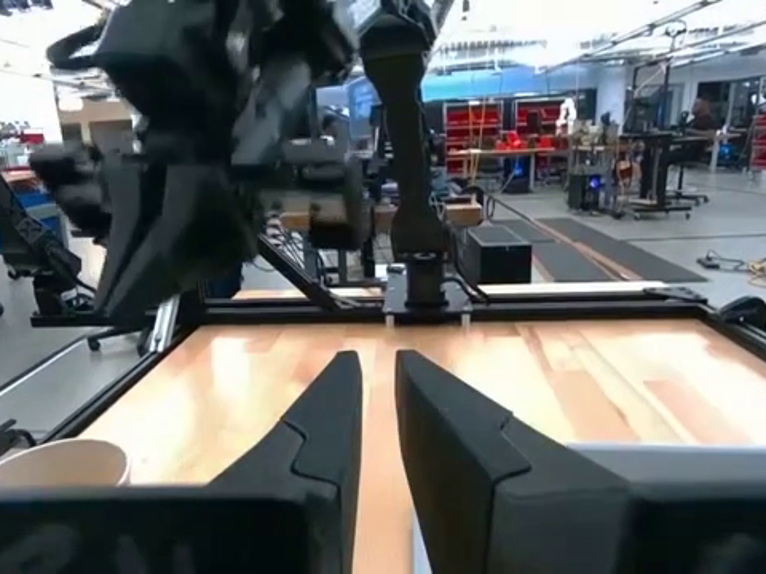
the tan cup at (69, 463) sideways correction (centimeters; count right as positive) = -15.8
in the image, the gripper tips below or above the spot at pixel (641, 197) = below
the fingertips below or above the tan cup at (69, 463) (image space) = above
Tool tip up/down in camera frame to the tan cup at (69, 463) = down
